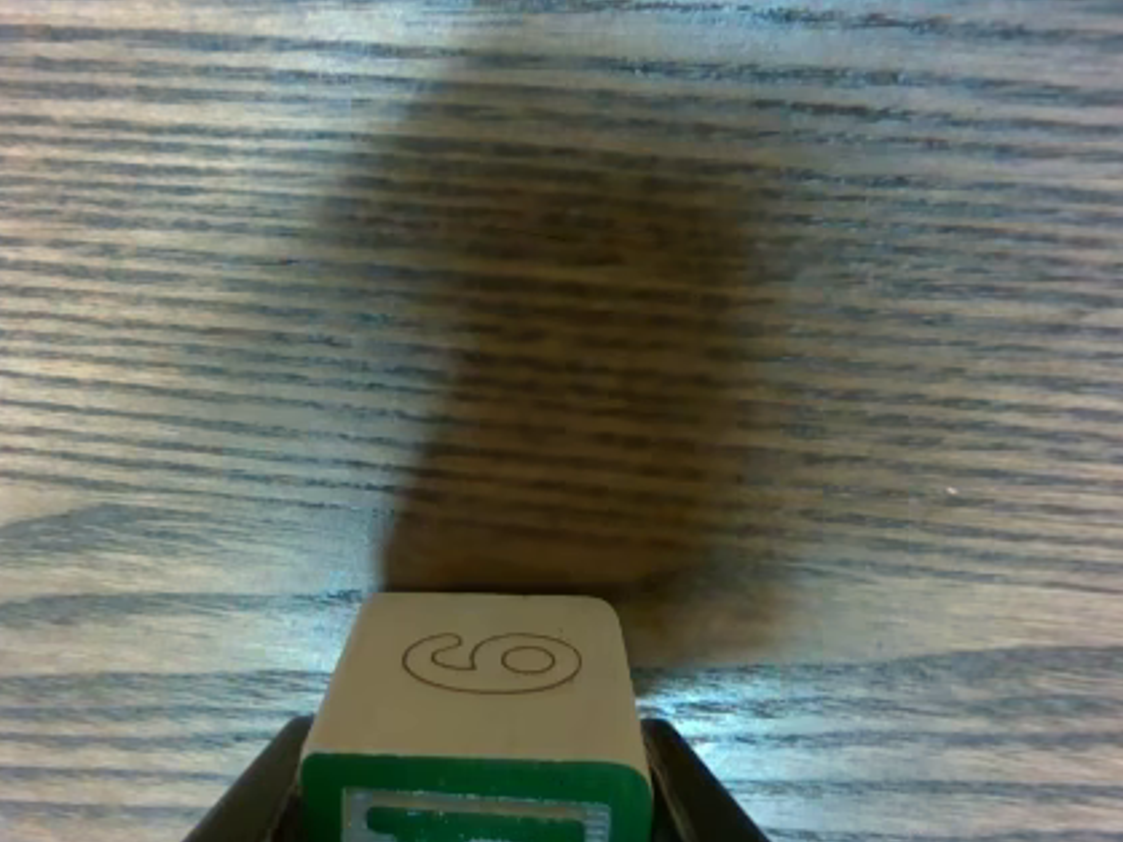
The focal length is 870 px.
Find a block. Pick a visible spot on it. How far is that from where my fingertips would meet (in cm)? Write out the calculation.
Where the fingertips would meet: at (470, 769), depth ≈ 9.5 cm
Block: at (475, 787), depth ≈ 7.4 cm
Ahead = object depth - fingertip depth = 7.4 - 9.5 = -2.1 cm
Right of the fingertips ≈ 0.0 cm
Down from the fingertips ≈ -0.6 cm
Distance = sqrt(ahead^2 + right^2 + down^2) = sqrt((-2.1)^2 + 0.0^2 + (-0.6)^2) = 2.2 cm
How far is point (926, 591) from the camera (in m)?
0.097
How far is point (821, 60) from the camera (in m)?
0.081
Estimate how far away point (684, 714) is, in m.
0.107
